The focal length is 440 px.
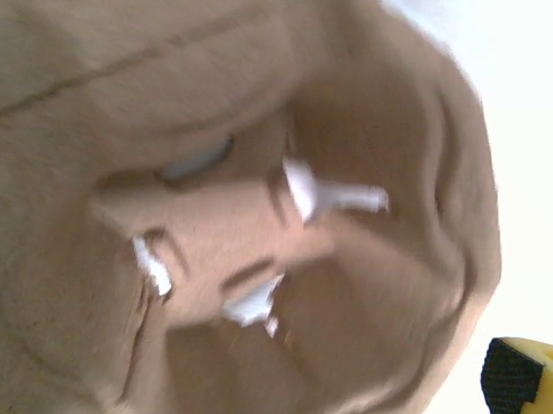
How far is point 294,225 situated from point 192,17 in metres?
0.06

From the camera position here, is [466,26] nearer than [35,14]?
No

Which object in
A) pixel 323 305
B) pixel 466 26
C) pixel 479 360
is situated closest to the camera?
pixel 323 305

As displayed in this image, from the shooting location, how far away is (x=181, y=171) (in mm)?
112

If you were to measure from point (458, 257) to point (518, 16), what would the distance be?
94mm

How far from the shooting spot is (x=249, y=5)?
0.09 m

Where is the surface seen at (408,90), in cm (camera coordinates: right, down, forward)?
(2.8, -2.5, 9.5)

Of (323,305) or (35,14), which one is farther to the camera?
(323,305)

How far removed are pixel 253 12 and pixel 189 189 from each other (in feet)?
0.15

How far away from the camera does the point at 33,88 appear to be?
74mm

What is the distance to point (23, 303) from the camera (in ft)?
0.23

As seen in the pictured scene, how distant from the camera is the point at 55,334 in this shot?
74 millimetres

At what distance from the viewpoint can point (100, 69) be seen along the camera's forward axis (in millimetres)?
77

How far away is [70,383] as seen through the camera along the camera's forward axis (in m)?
0.07

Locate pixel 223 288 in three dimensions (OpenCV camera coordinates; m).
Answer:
(-0.015, 0.022, 0.121)

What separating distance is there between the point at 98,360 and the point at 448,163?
82 mm

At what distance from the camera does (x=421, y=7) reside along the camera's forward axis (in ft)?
0.43

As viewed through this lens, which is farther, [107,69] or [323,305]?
[323,305]

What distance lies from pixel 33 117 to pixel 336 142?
0.07 metres

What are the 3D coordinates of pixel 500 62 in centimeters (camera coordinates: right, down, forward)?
(7.5, -4.9, 14.9)

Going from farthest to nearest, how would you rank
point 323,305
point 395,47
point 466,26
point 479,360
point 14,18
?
point 479,360 > point 466,26 > point 323,305 > point 395,47 > point 14,18

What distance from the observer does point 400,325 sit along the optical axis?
10.6 centimetres
